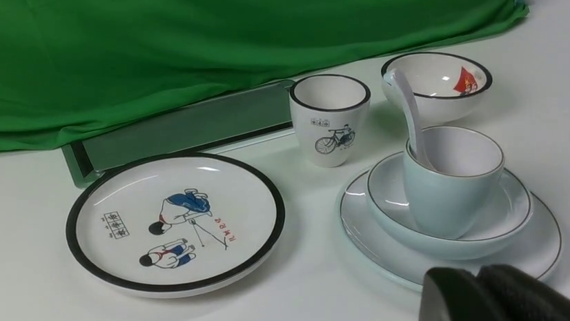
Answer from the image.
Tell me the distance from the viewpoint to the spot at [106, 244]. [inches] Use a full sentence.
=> The distance from the camera to the spot at [106, 244] is 20.6 in.
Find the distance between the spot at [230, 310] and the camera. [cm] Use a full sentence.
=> The z-distance from the camera to the spot at [230, 310] is 47.6 cm.
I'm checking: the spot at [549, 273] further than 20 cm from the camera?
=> yes
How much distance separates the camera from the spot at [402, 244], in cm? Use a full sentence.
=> The distance from the camera to the spot at [402, 244] is 50.2 cm.
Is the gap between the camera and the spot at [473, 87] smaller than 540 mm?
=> no
